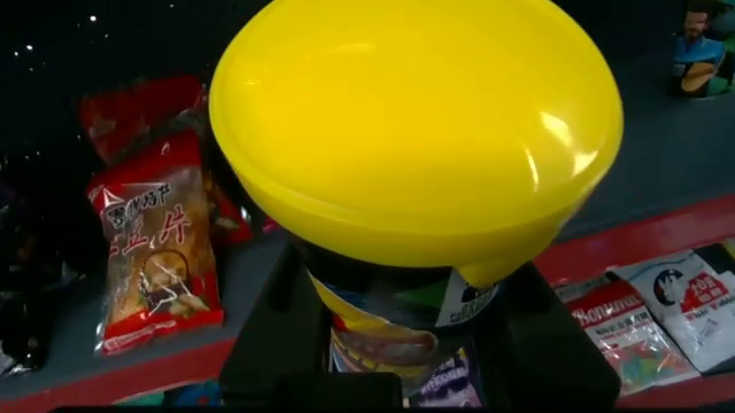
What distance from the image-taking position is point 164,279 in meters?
0.430

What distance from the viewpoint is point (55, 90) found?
0.540m

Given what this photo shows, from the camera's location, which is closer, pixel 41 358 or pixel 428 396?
pixel 41 358

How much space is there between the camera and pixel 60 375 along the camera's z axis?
0.461m

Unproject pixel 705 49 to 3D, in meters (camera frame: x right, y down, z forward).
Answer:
(0.364, -0.176, 0.404)

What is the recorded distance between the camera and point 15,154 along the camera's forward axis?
1.967ft

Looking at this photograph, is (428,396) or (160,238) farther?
(428,396)

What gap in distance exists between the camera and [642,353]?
23.49 inches

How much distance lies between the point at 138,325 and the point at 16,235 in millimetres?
274

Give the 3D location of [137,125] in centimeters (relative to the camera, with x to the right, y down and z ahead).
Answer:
(-35.3, -12.9, 55.5)

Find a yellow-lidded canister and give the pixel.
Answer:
[415,126]

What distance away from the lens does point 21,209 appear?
543mm

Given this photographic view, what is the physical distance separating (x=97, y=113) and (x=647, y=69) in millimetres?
787

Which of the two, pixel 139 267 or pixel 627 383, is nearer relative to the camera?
pixel 139 267

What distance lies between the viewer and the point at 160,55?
0.520m

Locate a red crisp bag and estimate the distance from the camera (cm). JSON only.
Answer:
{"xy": [155, 258], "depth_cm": 44.2}

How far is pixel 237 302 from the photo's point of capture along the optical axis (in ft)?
1.430

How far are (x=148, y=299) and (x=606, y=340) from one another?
68.9cm

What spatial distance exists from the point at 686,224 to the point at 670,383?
16.60 inches
